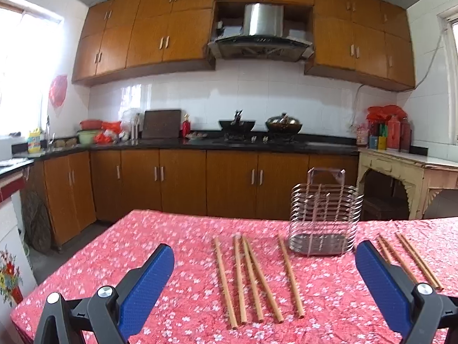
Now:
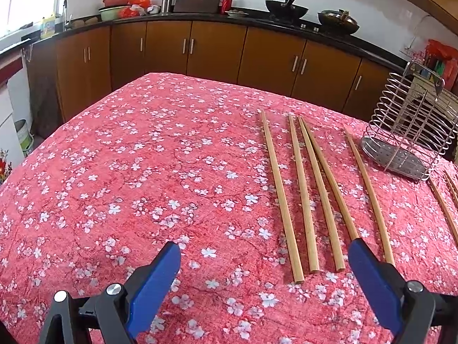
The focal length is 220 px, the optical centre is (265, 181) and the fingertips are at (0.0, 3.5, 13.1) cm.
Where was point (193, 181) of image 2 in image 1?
[174, 286]
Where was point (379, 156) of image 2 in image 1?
[302, 247]
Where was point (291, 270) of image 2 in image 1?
[230, 323]
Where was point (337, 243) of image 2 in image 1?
[259, 308]
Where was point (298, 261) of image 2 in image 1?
[234, 319]
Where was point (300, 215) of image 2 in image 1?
[237, 296]
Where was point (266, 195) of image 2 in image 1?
[217, 289]
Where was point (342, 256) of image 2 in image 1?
[263, 315]
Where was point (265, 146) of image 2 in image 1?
[217, 261]
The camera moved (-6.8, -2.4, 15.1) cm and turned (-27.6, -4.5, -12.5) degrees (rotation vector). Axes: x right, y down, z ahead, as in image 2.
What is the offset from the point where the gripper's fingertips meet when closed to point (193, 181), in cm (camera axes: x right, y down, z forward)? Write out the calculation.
Same point in image 1: (174, 286)
Lens distortion: too large to triangulate
Estimated depth ≈ 19.8 cm
Right of the camera ≈ -6.7 cm
Down from the camera ≈ 0.0 cm
Offset = (right, down, depth) − fingertips = (-6.7, 0.0, 19.8) − (0.0, 3.5, 13.1) = (-6.7, -3.5, 6.7) cm
Between the fingers? no
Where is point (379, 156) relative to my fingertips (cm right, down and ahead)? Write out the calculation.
Same point in image 1: (302, 247)
Lens distortion: too large to triangulate
Estimated depth ≈ 30.5 cm
Right of the camera ≈ 17.7 cm
Down from the camera ≈ -3.9 cm
Offset = (right, down, depth) − fingertips = (17.7, -3.9, 30.5) − (0.0, 3.5, 13.1) = (17.7, -7.4, 17.4) cm
Between the fingers? no
